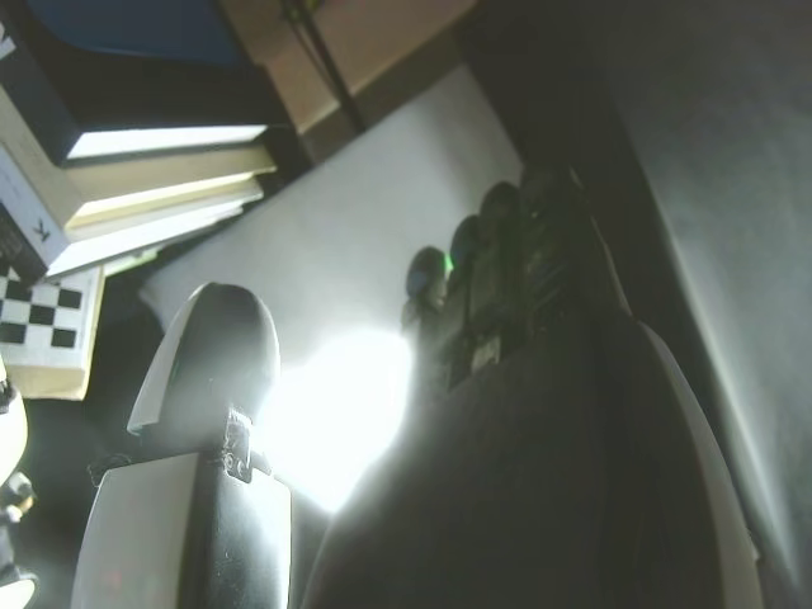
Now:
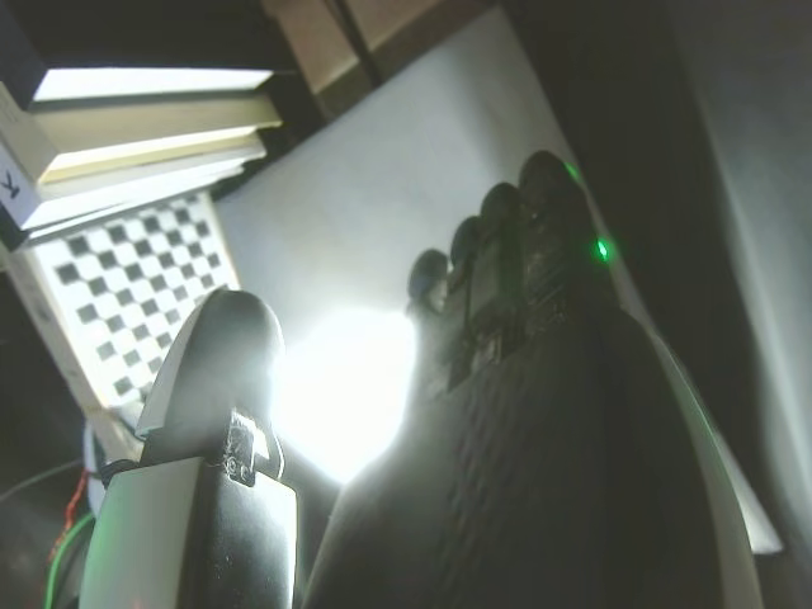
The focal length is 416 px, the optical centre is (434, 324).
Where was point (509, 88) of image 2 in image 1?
[475, 134]
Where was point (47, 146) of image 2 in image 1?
[75, 196]
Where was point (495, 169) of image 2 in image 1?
[463, 202]
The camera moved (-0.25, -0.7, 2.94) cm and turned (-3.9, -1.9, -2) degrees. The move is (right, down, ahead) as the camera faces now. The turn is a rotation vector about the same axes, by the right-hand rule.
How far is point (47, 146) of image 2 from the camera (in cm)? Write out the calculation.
Same point in image 1: (75, 196)
Lens distortion: too large to triangulate
Depth ≈ 16.6 cm
